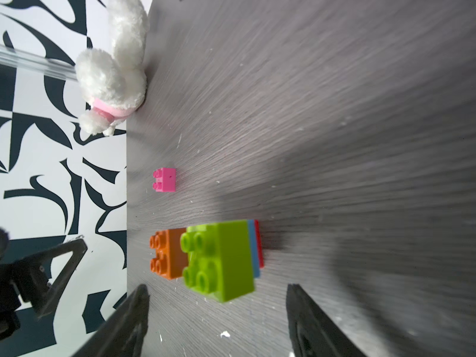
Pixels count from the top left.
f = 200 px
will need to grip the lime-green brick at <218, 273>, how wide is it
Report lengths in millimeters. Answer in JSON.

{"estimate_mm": 32}

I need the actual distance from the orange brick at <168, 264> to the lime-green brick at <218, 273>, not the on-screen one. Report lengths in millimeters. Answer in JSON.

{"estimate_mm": 57}

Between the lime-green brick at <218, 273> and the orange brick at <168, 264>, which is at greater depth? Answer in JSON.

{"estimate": "orange brick"}

